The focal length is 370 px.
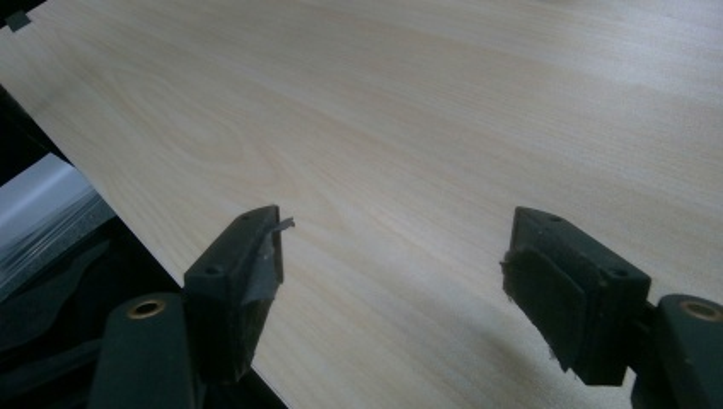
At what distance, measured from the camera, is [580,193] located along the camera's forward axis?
0.455 ft

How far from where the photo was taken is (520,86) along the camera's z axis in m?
0.17

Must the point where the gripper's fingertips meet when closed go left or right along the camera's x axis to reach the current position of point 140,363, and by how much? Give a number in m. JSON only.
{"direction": "left", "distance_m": 0.041}

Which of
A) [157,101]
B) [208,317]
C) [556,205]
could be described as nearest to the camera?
[208,317]

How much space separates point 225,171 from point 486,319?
0.468 feet

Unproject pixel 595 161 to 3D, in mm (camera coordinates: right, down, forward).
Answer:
(92, -17, 144)

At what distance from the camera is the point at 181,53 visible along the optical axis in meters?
0.27

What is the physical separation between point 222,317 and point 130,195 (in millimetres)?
170

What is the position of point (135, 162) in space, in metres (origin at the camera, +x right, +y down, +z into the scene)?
(-0.131, -0.024, 0.215)

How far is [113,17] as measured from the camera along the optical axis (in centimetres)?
33.1

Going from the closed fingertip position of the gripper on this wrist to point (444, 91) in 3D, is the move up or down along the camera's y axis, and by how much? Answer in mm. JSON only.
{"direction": "up", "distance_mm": 63}

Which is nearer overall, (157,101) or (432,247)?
(432,247)

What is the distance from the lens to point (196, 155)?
0.671ft

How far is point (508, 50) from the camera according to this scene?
19.0 cm

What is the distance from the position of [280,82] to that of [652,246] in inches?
7.71

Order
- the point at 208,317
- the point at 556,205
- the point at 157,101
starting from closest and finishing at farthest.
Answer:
1. the point at 208,317
2. the point at 556,205
3. the point at 157,101

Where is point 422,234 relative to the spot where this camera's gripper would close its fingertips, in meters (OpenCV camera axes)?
(0.015, 0.005, 0.033)

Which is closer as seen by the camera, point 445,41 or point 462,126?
point 462,126

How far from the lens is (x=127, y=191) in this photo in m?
0.20

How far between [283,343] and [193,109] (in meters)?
0.16

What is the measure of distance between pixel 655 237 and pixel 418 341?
0.285 feet

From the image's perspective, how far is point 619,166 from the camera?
141 millimetres

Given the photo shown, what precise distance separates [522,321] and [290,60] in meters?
0.20

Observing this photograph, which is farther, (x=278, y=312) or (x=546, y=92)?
(x=546, y=92)

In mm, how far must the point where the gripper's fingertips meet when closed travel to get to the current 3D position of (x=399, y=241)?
35

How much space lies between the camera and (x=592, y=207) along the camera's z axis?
13.5cm

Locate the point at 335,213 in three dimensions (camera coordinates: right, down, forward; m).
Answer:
(-0.011, 0.004, 0.161)
